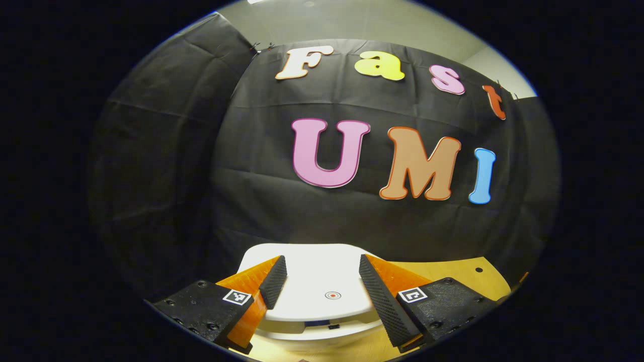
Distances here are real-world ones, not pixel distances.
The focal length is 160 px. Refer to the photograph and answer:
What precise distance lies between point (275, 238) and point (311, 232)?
0.633 ft

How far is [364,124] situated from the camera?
53.6cm

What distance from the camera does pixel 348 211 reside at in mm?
610

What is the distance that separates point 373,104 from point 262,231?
80.5 cm

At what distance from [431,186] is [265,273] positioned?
0.631m

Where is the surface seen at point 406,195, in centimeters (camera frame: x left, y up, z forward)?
(-31.9, -5.4, 54.2)

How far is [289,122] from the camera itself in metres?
0.607

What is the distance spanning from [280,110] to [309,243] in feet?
2.243

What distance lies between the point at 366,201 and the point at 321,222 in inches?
8.32

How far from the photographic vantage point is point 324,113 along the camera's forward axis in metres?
0.572

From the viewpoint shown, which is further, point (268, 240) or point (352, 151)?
point (268, 240)

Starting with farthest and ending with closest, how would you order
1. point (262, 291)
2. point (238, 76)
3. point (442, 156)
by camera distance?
point (238, 76)
point (442, 156)
point (262, 291)

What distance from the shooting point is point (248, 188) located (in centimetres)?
68.3

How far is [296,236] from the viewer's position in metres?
0.682

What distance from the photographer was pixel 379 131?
53.1 cm

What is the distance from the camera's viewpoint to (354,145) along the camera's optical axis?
21.91 inches

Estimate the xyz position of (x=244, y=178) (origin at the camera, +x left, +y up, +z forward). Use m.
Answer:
(0.360, 0.023, 0.676)

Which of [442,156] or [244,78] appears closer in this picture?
[442,156]

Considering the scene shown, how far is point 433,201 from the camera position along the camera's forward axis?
1.713ft

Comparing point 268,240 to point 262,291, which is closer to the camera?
point 262,291

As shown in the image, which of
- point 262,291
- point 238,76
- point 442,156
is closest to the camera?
point 262,291

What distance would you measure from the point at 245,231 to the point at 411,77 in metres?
1.166

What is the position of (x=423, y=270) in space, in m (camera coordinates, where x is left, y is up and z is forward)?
(-0.440, -0.429, 0.483)
